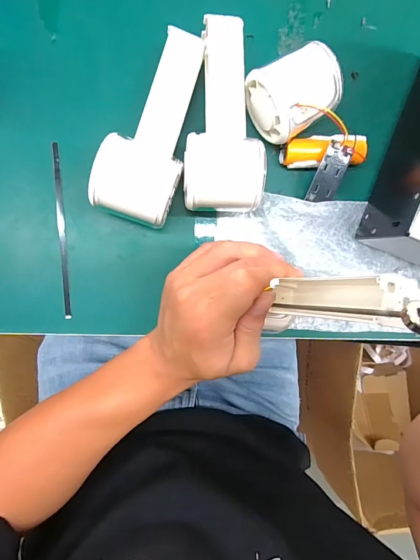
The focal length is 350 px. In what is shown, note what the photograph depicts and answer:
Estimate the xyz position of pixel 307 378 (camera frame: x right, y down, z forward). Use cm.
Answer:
(25.2, 25.5, 89.5)

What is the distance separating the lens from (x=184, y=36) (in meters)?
0.274

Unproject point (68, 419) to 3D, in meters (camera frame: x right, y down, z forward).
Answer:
(-0.111, 0.109, 0.272)

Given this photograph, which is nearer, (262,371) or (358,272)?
(358,272)

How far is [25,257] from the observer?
0.978ft

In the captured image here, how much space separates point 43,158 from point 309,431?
0.839 m

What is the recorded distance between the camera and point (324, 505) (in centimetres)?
32.0

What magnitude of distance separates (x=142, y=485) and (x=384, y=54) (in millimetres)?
447

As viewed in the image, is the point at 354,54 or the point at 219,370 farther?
the point at 354,54

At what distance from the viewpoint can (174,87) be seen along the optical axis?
0.273m

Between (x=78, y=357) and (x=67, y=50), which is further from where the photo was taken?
(x=78, y=357)

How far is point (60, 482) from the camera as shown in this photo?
27.6 centimetres

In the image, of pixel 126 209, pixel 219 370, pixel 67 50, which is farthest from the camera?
pixel 67 50

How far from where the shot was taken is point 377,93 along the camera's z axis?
32.0 centimetres

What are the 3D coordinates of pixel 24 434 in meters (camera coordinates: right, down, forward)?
(-0.147, 0.122, 0.274)

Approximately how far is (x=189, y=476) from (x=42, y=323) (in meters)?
0.190

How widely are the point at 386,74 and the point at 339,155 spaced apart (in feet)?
0.334

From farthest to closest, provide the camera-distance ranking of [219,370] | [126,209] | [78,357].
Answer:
[78,357], [126,209], [219,370]

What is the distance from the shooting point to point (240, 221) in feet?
1.033

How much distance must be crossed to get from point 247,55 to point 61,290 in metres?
0.263

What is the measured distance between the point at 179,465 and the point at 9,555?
142 mm

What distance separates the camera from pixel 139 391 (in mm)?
271

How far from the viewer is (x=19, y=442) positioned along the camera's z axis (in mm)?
273
